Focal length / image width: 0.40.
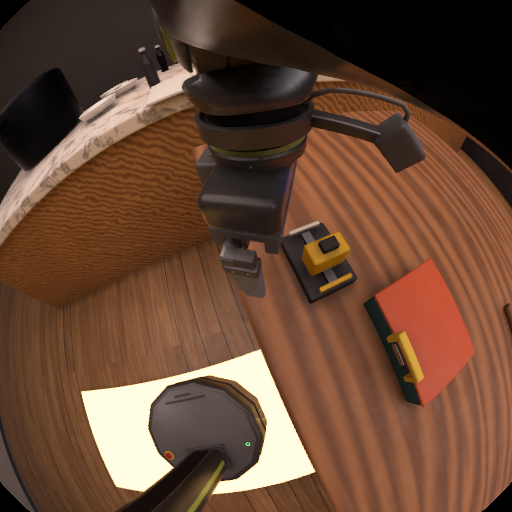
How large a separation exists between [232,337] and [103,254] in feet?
3.001

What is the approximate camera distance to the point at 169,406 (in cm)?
65.1

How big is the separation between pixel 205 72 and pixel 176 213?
1049 millimetres

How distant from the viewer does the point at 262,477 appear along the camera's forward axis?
62.7 centimetres

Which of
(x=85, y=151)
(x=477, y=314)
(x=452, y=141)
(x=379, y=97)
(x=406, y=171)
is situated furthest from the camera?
(x=452, y=141)

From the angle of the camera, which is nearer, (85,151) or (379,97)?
(379,97)

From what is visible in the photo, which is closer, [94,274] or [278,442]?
[278,442]

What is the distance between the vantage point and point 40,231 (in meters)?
0.643

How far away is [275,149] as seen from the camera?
3.79 inches

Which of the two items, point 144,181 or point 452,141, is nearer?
point 144,181

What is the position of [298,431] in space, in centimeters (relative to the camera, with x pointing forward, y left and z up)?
(20.6, -5.8, -24.1)

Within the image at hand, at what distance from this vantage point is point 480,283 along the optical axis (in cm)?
24.3

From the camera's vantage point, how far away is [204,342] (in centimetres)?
103.5

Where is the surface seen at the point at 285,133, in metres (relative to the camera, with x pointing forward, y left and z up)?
(0.085, -0.014, 0.058)

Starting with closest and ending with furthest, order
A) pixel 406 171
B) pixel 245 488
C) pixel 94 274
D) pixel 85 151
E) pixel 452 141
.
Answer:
pixel 406 171 < pixel 85 151 < pixel 245 488 < pixel 94 274 < pixel 452 141

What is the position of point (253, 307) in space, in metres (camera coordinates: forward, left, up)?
(0.294, 0.004, -0.075)

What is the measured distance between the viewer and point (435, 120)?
3.083ft

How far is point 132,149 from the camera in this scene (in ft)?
2.065

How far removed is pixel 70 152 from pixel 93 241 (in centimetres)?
54.7

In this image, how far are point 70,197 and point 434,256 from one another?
4.098ft

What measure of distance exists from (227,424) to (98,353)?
1080 mm

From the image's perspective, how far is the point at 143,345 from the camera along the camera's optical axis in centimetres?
104.8

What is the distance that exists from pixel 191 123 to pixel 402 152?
31.48 inches
